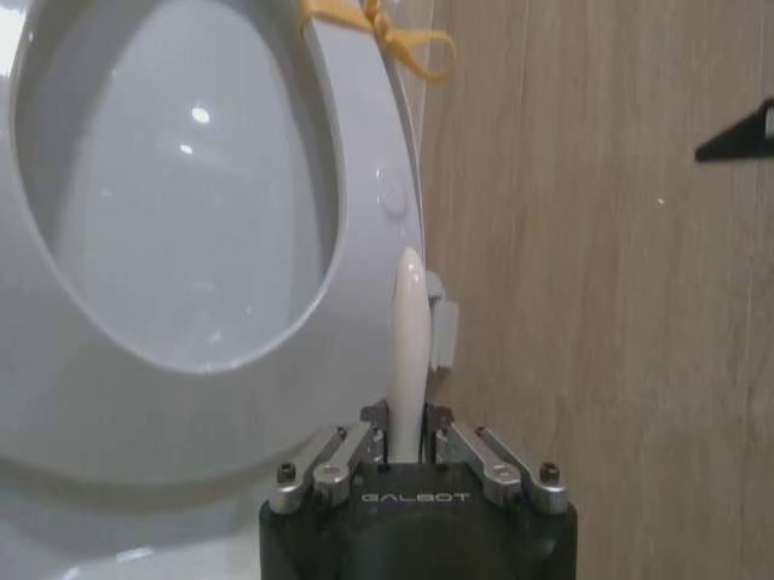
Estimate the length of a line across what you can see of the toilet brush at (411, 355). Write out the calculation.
Real size ≈ 1.7 cm
Edge pixels: (391, 354), (429, 356)
Size in the image = √((429 − 391)² + (356 − 354)²) = 38 px
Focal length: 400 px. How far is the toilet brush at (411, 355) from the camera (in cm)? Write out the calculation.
Depth = focal length × real size ÷ size in the image = 400 × 1.7 ÷ 38 = 17.9 cm
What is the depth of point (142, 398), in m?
0.235
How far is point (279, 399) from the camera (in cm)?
27.4
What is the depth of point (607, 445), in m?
0.547
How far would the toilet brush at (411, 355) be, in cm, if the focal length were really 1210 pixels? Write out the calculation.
Depth = focal length × real size ÷ size in the image = 1210 × 1.7 ÷ 38 = 54.1 cm
